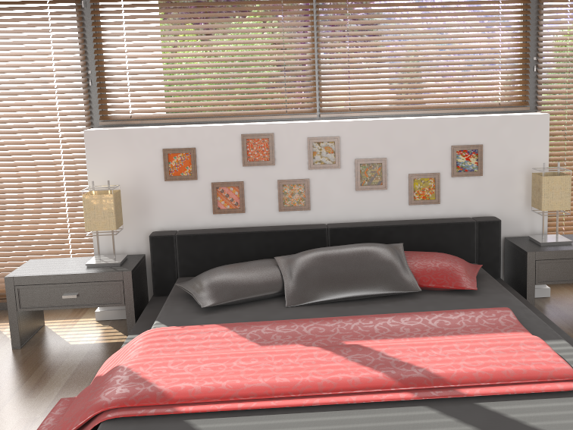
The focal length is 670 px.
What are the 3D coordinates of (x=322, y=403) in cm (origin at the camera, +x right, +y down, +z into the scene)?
(13, 65, 234)

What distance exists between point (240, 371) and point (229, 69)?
2379 mm

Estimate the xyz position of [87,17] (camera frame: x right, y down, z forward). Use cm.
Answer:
(-127, -126, 432)

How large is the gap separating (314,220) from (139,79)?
57.0 inches

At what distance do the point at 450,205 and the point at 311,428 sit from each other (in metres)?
2.38

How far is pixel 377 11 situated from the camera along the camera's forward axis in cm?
429

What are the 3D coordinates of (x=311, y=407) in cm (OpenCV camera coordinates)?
(9, 67, 235)

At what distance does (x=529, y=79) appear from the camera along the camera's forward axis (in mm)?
4421

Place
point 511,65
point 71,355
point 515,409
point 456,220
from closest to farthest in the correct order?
point 515,409, point 71,355, point 456,220, point 511,65

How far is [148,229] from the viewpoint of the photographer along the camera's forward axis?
4.26 m

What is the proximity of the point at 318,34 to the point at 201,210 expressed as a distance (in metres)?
1.36

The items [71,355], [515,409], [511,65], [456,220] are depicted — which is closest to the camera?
[515,409]

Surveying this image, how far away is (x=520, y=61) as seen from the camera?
437 centimetres

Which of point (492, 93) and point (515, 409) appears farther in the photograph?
point (492, 93)

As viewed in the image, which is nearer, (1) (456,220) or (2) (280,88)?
(1) (456,220)

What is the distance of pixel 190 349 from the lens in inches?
113

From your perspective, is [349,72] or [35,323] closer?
[35,323]

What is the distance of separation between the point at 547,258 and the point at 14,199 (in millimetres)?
3376

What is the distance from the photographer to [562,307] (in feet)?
13.6

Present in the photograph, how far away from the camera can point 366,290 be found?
3.47 metres

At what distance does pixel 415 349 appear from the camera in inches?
105

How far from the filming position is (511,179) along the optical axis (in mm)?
4232

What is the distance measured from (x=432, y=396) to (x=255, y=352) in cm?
76
